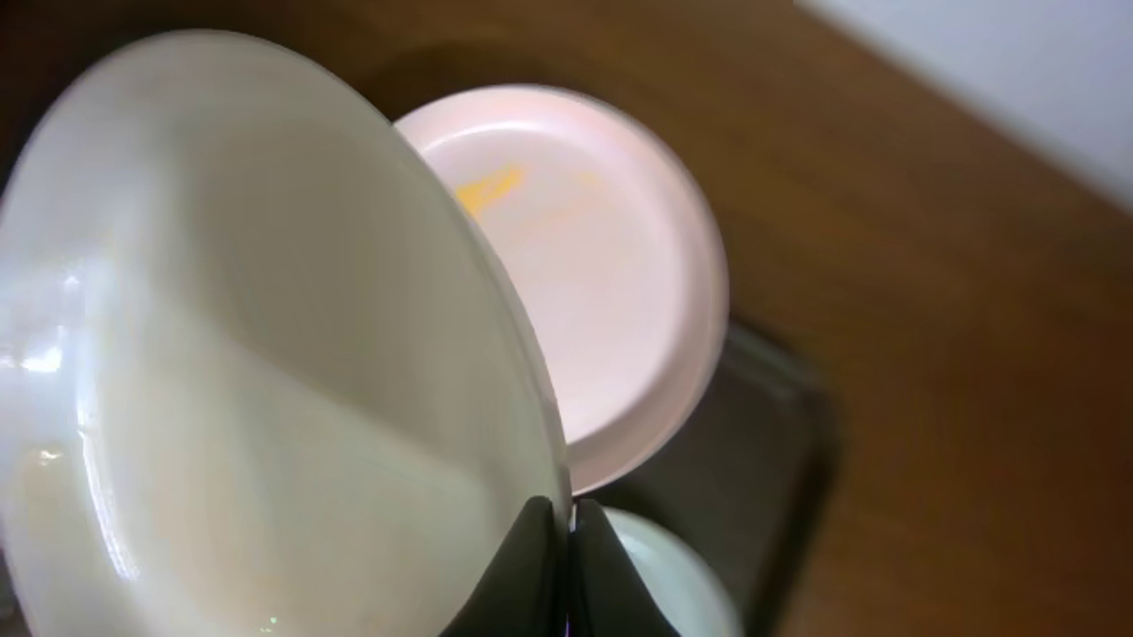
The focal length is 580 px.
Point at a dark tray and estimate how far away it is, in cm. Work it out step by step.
Pixel: (763, 464)
Edges: (692, 547), (823, 393)
Apparent size = sqrt((823 - 692)^2 + (547 - 393)^2) = 202 px
True size: about 11.6 cm
Distance from the camera = focal length * true size / apparent size = 580 * 11.6 / 202 = 33.3 cm
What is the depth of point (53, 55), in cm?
24.9
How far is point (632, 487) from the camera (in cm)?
29.5
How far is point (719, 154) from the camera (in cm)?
33.4
